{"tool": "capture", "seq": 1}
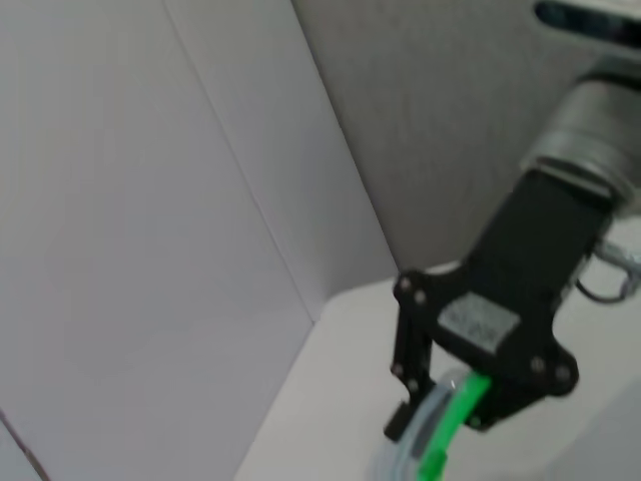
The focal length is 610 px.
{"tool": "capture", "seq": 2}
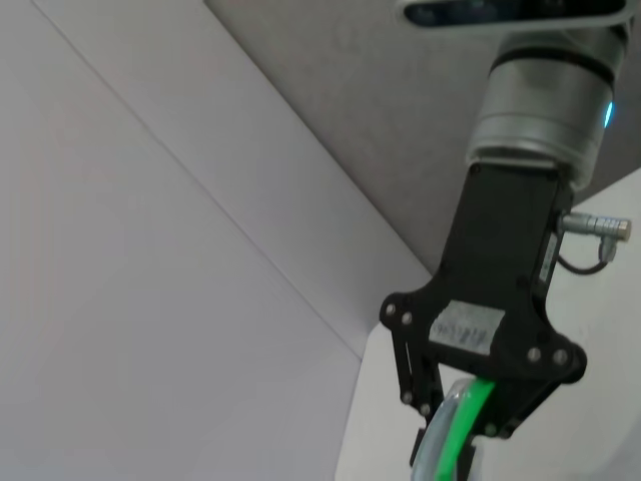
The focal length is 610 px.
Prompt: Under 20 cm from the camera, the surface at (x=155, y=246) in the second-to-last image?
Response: No

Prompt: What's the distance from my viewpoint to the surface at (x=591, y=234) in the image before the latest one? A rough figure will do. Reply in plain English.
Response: The surface at (x=591, y=234) in the image before the latest one has a depth from the camera of 18 cm.

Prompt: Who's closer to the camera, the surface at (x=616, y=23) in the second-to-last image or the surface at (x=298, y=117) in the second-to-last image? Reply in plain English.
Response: The surface at (x=616, y=23) in the second-to-last image and the surface at (x=298, y=117) in the second-to-last image differ in depth, and the closer of them is the surface at (x=616, y=23) in the second-to-last image.

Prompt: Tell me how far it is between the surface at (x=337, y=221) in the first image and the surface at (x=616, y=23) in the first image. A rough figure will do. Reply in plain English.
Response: A straight line from the surface at (x=337, y=221) in the first image to the surface at (x=616, y=23) in the first image would be 51 cm long.

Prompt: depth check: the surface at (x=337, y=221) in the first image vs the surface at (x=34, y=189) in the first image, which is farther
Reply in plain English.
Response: Comparing the surface at (x=34, y=189) in the first image and the surface at (x=337, y=221) in the first image, the more distant object is the surface at (x=337, y=221) in the first image.

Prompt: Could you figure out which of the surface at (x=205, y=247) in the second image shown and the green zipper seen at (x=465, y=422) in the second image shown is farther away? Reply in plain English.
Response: Between the surface at (x=205, y=247) in the second image shown and the green zipper seen at (x=465, y=422) in the second image shown, the object deeper in the scene is the surface at (x=205, y=247) in the second image shown.

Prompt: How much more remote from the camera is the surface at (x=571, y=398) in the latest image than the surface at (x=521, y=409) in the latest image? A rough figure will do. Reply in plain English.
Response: The surface at (x=571, y=398) in the latest image is more remote from the camera than the surface at (x=521, y=409) in the latest image by 16 cm.

